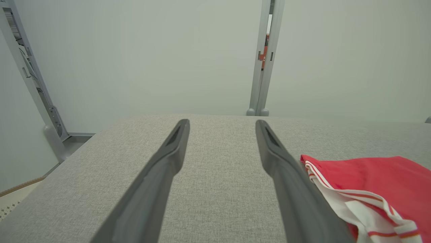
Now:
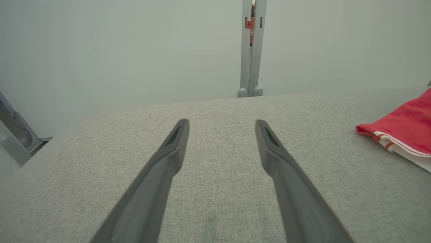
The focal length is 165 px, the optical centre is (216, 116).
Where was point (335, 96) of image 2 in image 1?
[325, 122]
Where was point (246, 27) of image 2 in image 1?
[259, 59]
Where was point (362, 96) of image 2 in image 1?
[348, 124]
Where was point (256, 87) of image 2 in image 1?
[263, 109]
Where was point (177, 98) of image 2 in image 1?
[194, 111]
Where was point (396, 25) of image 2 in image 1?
[391, 67]
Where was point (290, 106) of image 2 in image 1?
[287, 126]
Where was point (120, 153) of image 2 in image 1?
[159, 145]
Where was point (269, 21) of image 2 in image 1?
[278, 55]
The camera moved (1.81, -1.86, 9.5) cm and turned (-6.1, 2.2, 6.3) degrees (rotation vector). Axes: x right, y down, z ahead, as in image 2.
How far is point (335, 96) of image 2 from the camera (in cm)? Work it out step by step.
Same point in image 1: (325, 122)
Lens distortion: small
Without the rotation = (325, 122) rotated by (6.1, -2.2, -6.3) degrees = (316, 93)
Shift in x = 316 - 335 = -19 px
Pixels from centre = 316 - 216 = 100 px
Depth = (focal length * move right - pixels from centre * move ahead) / shift = (165 * 1.81 - 100 * 9.5) / (-19) = (298.65 - 950) / (-19) = -651.35 / (-19) = 34.3 cm
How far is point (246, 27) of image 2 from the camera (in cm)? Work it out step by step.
Same point in image 1: (259, 59)
Lens distortion: small
Without the rotation = (259, 59) rotated by (6.1, -2.2, -6.3) degrees = (246, 35)
Shift in y = 35 - 27 = 8 px, too small to triangulate
Depth by eye ≈ 57.4 cm
